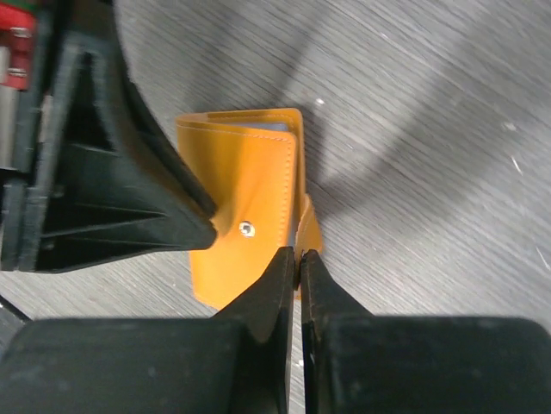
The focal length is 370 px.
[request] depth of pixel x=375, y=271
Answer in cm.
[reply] 20.0 centimetres
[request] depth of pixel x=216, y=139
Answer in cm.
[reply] 18.5 centimetres
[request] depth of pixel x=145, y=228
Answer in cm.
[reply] 17.1 centimetres
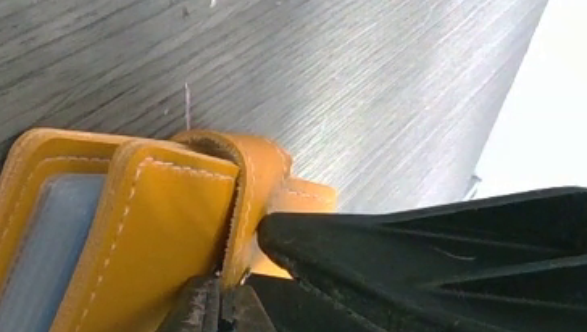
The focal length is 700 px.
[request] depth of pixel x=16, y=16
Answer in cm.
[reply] 9.5 centimetres
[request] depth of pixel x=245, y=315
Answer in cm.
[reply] 11.4 centimetres
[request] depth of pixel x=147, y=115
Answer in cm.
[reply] 13.5 centimetres
